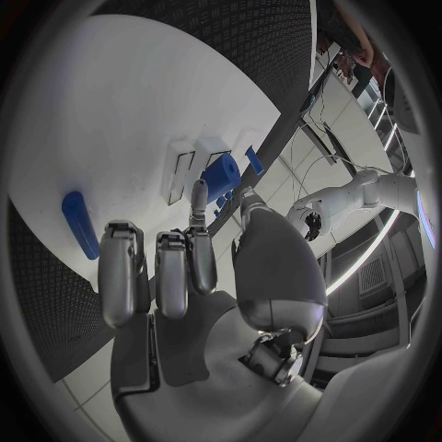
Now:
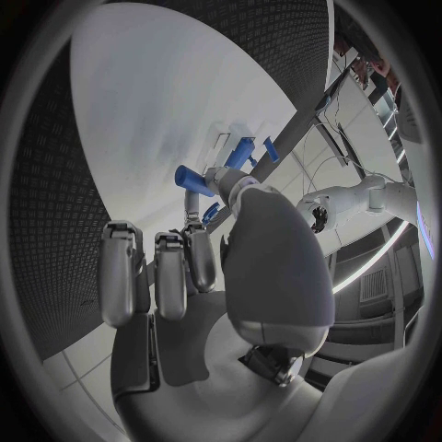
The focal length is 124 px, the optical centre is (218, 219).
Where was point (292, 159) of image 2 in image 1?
[279, 164]
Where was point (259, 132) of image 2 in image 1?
[237, 143]
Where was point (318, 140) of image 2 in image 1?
[304, 141]
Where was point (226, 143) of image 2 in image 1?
[193, 163]
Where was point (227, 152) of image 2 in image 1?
[197, 174]
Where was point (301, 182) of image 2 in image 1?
[291, 187]
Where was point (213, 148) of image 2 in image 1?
[174, 173]
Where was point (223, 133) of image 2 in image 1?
[184, 154]
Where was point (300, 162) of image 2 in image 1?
[288, 165]
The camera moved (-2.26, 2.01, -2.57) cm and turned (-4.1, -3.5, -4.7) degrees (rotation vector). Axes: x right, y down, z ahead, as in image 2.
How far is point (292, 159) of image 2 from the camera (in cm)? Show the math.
In image 1: (279, 164)
Lens distortion: too large to triangulate
Depth by eye ≈ 127.8 cm
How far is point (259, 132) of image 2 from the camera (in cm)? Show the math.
In image 1: (237, 143)
Lens distortion: too large to triangulate
Depth by eye ≈ 19.2 cm
